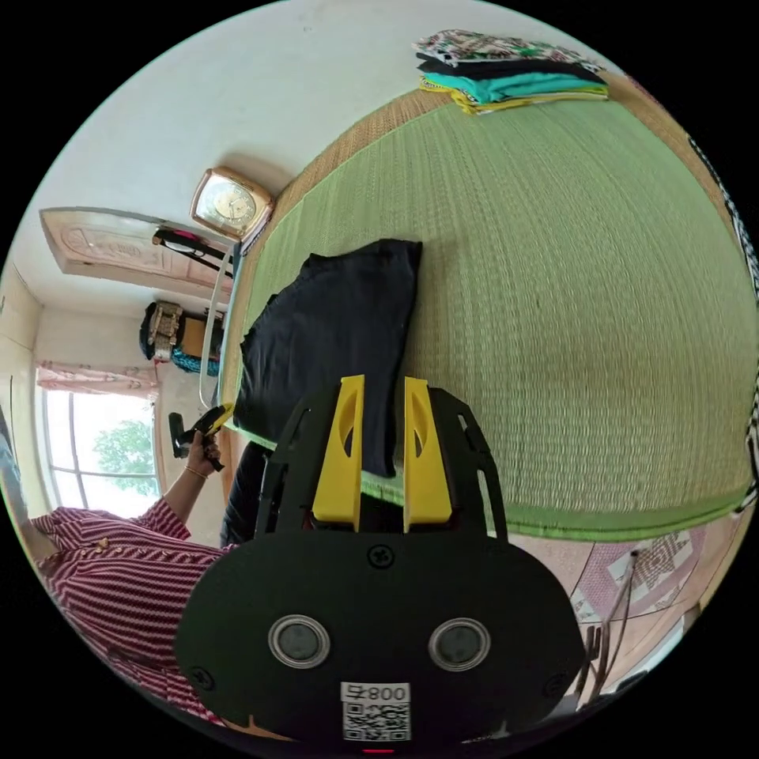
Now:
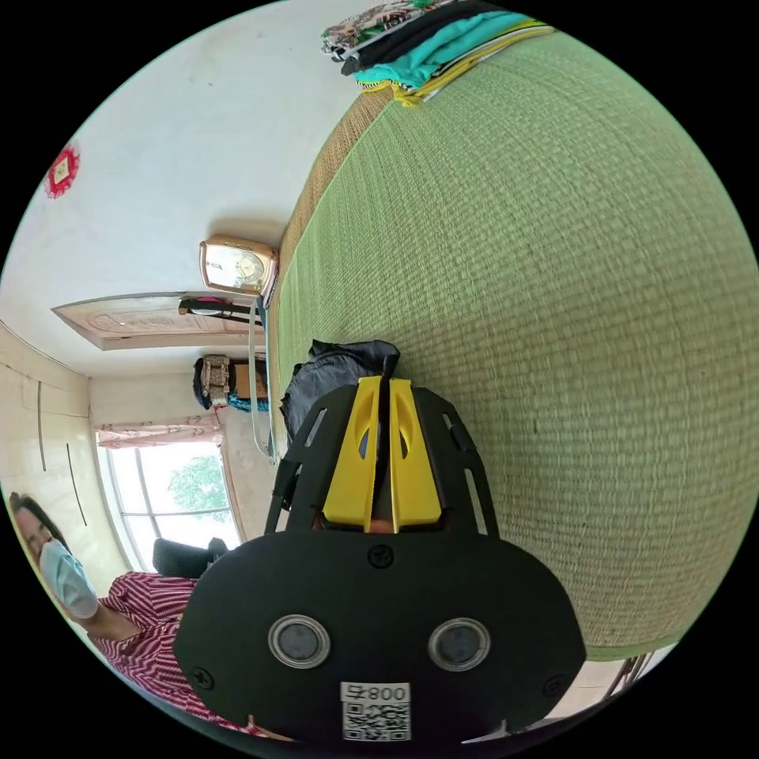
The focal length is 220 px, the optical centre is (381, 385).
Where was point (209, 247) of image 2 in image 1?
[213, 176]
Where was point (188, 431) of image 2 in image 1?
[125, 382]
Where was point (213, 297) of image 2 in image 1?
[190, 233]
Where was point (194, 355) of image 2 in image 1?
[148, 298]
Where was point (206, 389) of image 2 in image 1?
[152, 337]
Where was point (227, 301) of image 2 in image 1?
[203, 241]
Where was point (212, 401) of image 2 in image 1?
[155, 351]
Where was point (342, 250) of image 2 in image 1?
[368, 196]
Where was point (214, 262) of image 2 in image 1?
[210, 194]
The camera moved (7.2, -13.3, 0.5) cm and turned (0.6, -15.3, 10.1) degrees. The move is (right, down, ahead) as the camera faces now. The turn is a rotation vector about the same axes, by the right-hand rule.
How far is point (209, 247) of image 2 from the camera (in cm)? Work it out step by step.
Match in image 1: (213, 176)
Lens distortion: too large to triangulate
Depth ≈ 67.6 cm
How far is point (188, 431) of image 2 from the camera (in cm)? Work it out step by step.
Match in image 1: (125, 382)
Lens distortion: too large to triangulate
Depth ≈ 230.3 cm
